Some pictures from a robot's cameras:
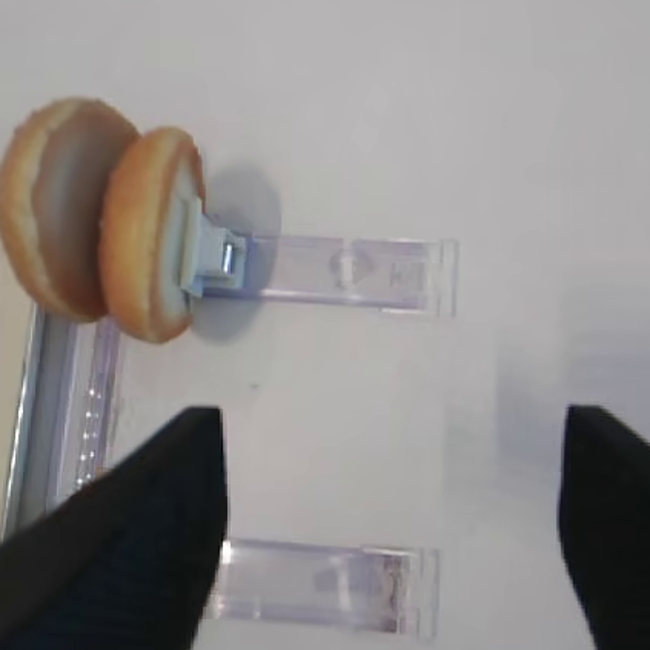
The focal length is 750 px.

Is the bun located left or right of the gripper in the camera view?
left

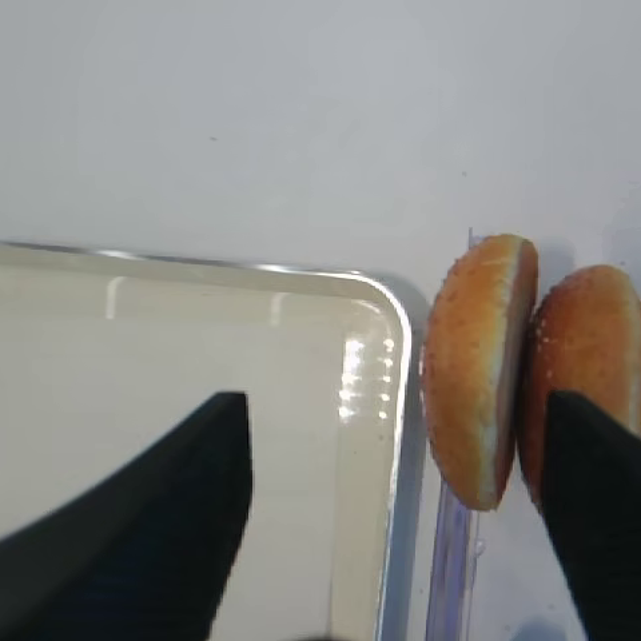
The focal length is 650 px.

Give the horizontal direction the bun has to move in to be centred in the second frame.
left

